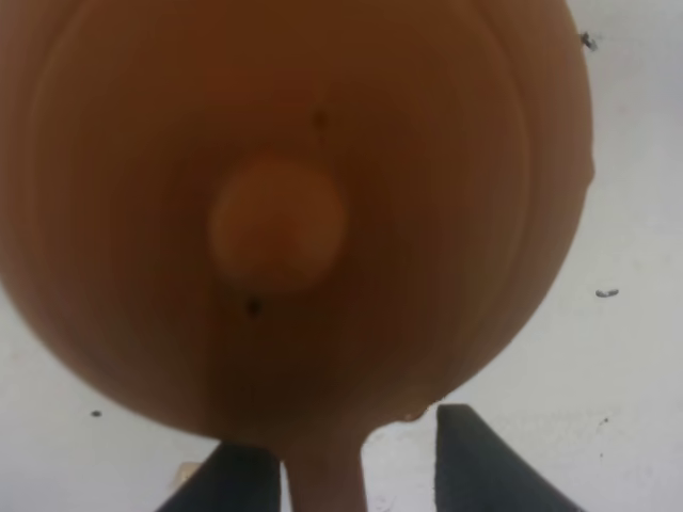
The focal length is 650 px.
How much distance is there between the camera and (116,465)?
0.190 m

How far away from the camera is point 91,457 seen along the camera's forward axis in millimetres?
188

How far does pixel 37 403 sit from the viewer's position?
178 millimetres

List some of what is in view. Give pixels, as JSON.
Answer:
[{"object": "rounded lid knob", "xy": [278, 223]}]

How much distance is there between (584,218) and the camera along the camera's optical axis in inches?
5.84

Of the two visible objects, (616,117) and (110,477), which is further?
(110,477)

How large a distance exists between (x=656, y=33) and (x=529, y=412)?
101mm

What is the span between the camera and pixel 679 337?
0.541 feet

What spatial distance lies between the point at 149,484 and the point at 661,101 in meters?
0.168

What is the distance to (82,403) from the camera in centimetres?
17.8

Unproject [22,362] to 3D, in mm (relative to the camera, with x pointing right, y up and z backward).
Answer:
(-83, -28, -171)

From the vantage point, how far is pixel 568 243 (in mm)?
151

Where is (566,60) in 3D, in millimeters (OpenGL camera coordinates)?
(45, 39, -131)

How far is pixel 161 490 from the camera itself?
0.195 m

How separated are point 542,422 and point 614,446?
0.076 ft
